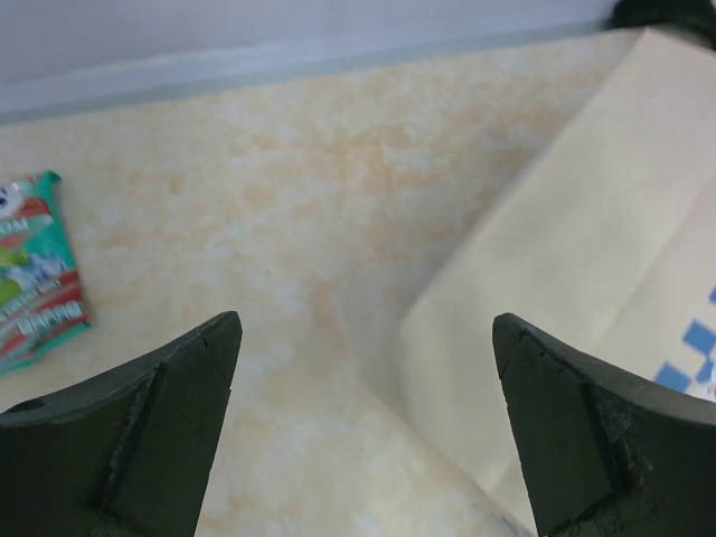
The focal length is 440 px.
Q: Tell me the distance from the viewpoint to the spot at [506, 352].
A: Around 13.6 cm.
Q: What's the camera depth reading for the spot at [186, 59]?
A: Around 41.5 cm.
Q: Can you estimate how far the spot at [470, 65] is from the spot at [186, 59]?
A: Around 27.7 cm.
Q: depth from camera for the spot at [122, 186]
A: Around 38.3 cm.
